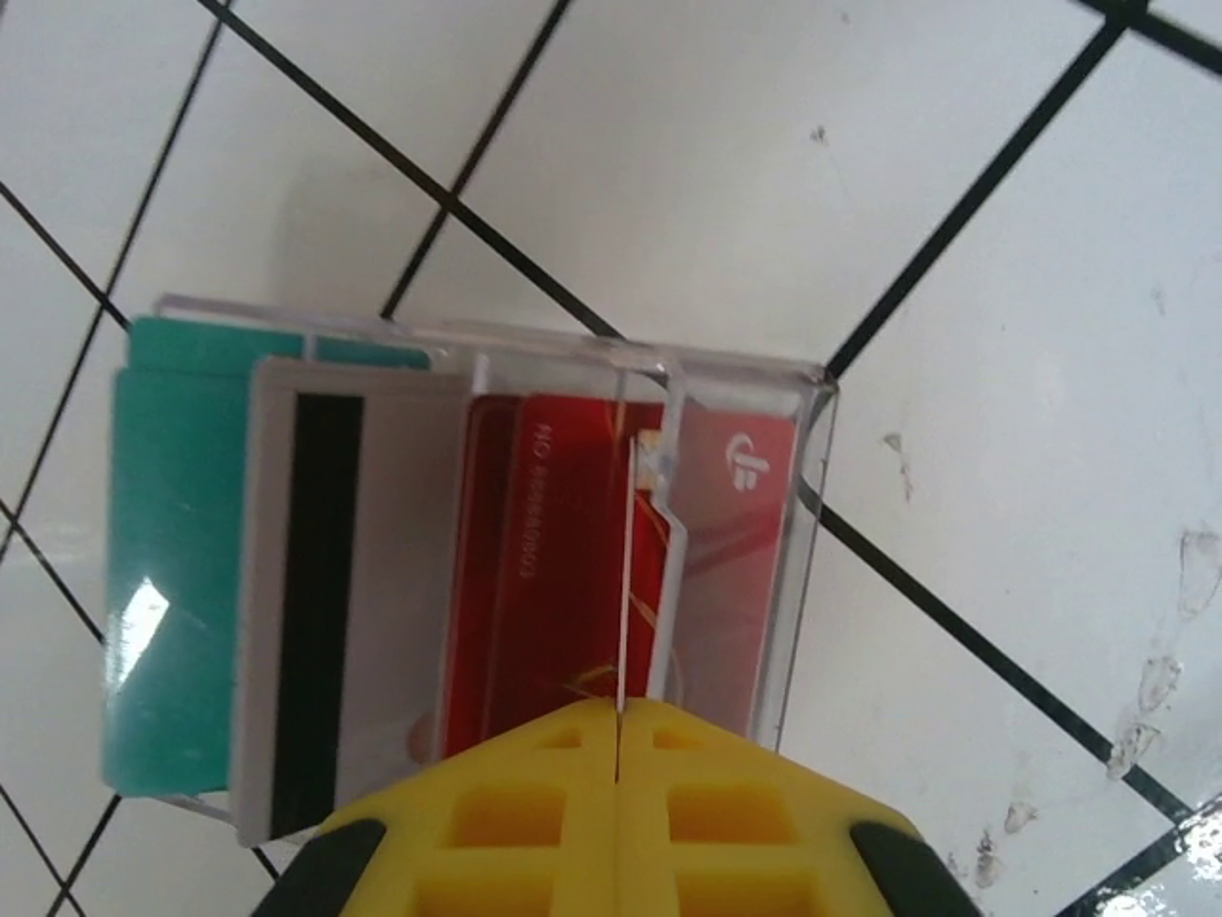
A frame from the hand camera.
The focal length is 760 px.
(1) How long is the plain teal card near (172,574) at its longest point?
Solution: about 82 millimetres
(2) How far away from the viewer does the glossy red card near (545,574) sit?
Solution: about 129 millimetres
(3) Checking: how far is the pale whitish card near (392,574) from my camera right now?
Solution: about 139 millimetres
